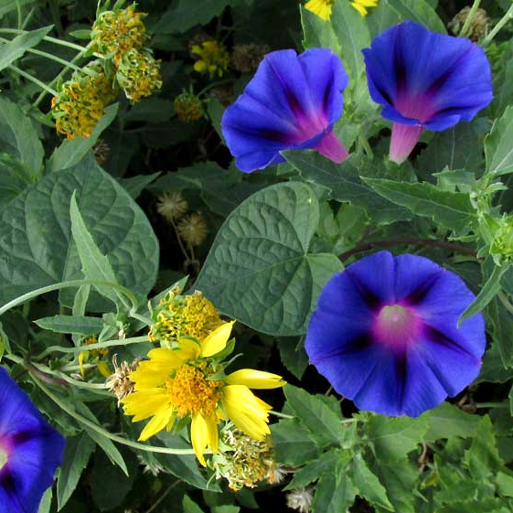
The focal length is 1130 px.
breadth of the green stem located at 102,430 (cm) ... 0.2
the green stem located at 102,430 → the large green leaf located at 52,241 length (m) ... 0.079
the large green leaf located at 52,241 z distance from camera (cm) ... 41.0
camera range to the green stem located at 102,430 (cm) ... 36.8
